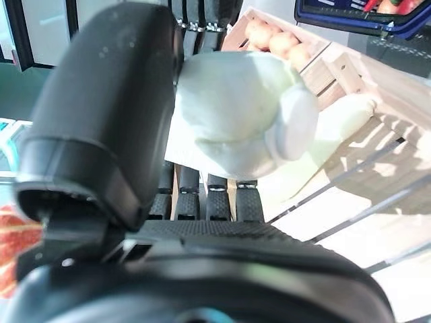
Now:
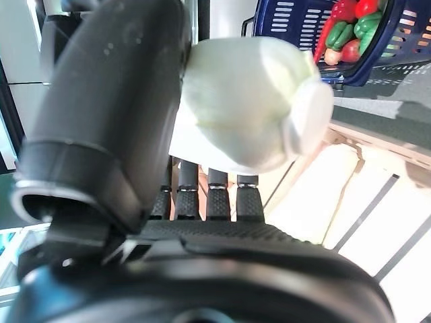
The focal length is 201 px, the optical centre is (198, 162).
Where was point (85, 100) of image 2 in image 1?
moved
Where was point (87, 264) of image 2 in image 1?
on the gripper
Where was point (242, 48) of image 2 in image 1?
moved
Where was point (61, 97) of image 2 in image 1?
moved
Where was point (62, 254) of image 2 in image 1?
on the gripper
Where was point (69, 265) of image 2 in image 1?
on the gripper
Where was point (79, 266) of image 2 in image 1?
on the gripper
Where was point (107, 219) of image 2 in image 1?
on the gripper
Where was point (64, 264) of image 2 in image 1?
on the gripper
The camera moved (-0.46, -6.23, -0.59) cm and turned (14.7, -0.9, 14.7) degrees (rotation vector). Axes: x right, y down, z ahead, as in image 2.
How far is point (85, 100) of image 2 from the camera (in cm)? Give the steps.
Same point in image 1: it moved, so can't triangulate
Depth ≈ 5.2 cm
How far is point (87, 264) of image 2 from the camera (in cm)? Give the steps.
Same point in image 1: it moves with the camera, so can't triangulate
Depth ≈ 5.1 cm
